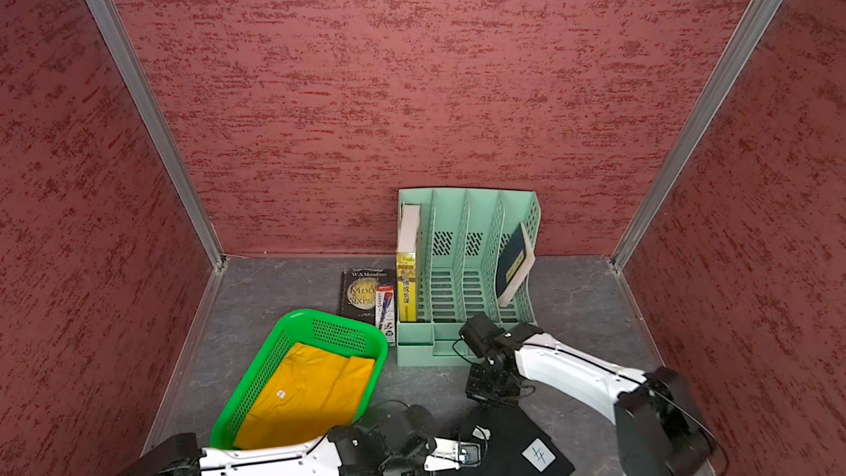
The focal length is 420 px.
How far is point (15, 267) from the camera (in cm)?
61.4
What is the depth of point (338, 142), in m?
0.98
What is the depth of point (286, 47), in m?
0.83
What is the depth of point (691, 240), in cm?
97.9
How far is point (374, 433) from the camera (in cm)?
62.4
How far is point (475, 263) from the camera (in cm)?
118.9
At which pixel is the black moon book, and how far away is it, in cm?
(358, 285), 114.0 cm
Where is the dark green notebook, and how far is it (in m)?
(513, 262), 1.042 m
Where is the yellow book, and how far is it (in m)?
(407, 250), 0.871 m
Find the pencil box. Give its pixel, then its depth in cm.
(385, 296), 109.3 cm
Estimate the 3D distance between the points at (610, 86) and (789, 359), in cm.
61.9
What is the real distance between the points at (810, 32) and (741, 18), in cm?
13.3
